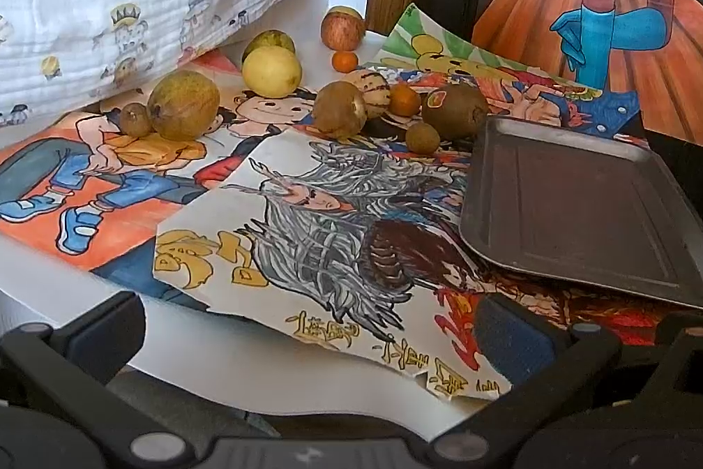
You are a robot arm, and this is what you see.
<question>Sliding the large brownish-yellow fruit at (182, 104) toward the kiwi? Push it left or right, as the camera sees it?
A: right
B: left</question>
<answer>A</answer>
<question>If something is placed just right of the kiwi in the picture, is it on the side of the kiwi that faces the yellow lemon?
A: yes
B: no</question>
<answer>B</answer>
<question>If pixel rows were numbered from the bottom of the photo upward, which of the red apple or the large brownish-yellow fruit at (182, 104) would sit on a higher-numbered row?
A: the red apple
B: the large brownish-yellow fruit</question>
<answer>A</answer>
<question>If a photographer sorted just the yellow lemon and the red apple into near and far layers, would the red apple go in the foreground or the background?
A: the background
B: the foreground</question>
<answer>A</answer>
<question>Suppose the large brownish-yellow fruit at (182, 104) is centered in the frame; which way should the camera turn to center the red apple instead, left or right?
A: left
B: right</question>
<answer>B</answer>
